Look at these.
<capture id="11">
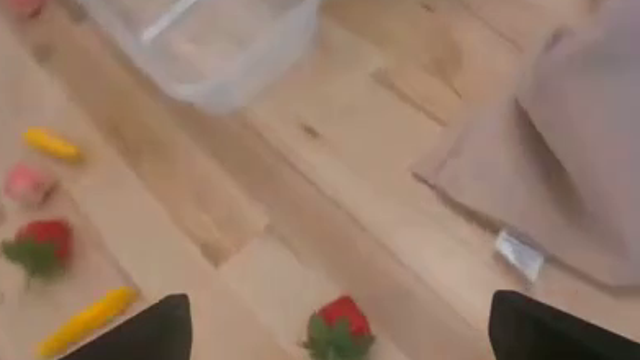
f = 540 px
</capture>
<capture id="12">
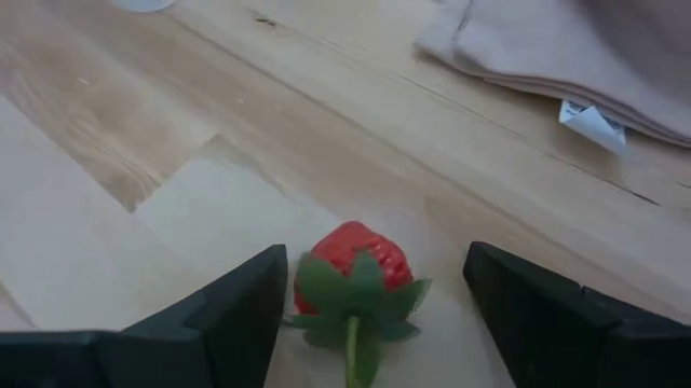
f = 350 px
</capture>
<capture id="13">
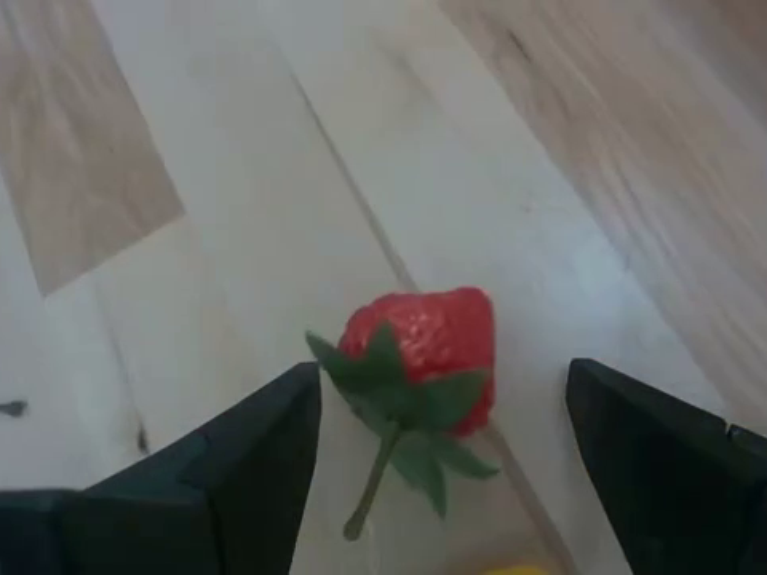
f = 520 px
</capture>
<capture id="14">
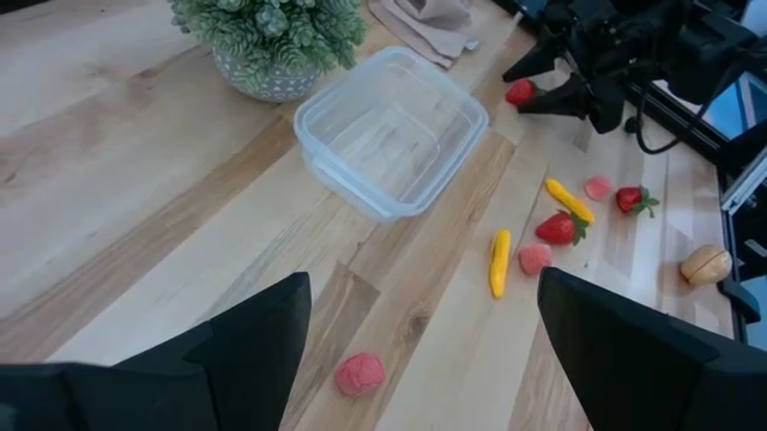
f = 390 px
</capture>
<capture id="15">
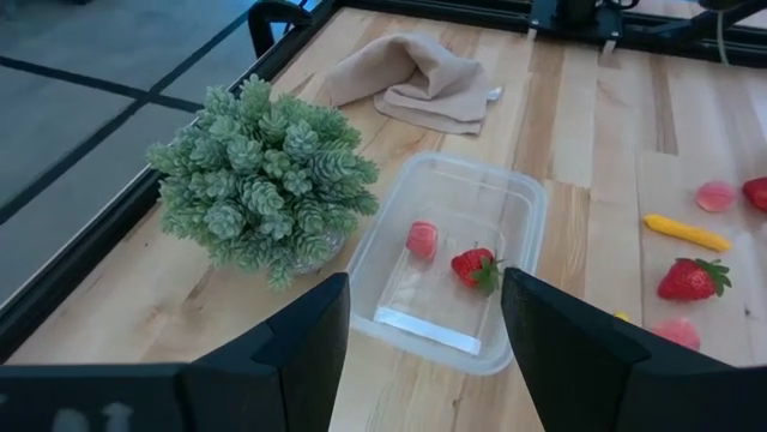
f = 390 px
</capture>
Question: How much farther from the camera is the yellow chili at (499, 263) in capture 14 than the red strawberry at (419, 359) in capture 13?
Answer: 246 millimetres.

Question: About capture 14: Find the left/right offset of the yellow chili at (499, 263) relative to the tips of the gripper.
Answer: 89 millimetres right.

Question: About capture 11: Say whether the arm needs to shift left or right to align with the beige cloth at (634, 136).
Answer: Right.

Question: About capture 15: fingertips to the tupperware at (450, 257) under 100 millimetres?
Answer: Nope.

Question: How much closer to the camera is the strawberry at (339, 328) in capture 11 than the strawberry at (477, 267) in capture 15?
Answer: 41 millimetres.

